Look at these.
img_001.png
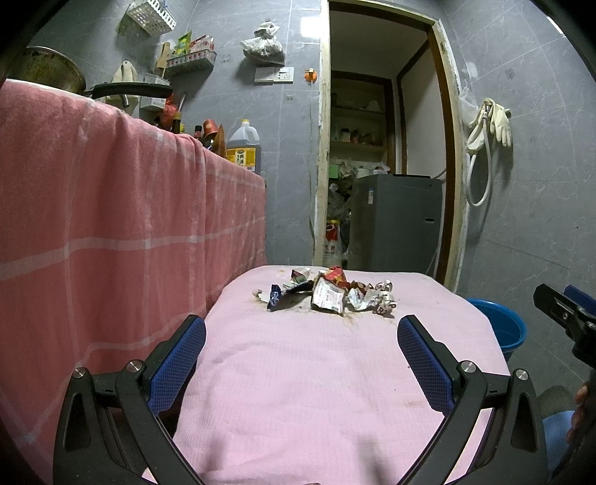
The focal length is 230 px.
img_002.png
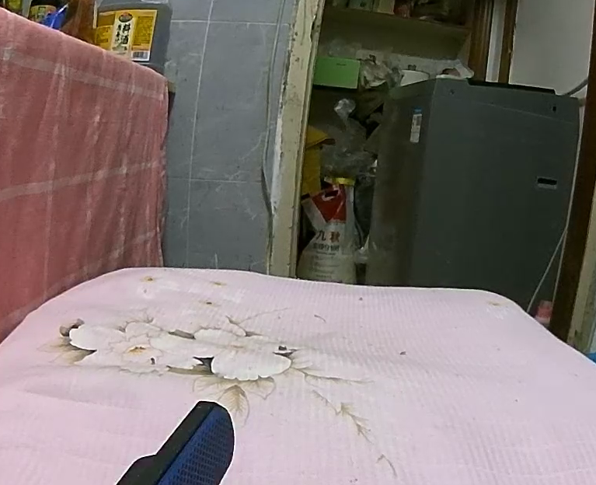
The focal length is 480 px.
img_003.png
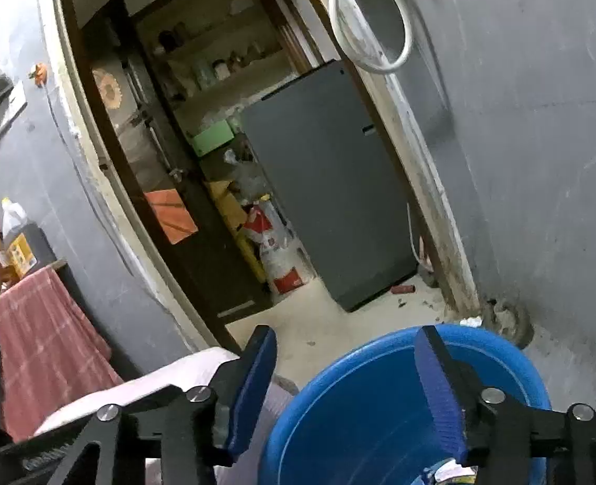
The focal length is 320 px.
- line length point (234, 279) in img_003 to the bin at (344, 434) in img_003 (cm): 135.9
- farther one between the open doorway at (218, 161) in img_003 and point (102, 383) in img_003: open doorway at (218, 161) in img_003
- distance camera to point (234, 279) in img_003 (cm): 163.9
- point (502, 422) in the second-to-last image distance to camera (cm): 23.0
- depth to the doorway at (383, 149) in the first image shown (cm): 200.9
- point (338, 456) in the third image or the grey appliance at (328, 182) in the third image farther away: grey appliance at (328, 182) in the third image
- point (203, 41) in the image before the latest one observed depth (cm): 82.2
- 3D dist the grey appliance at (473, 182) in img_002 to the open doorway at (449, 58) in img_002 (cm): 108.6
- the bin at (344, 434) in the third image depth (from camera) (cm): 33.5
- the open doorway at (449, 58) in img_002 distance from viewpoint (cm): 204.1
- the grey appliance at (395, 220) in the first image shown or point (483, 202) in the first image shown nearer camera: point (483, 202) in the first image shown
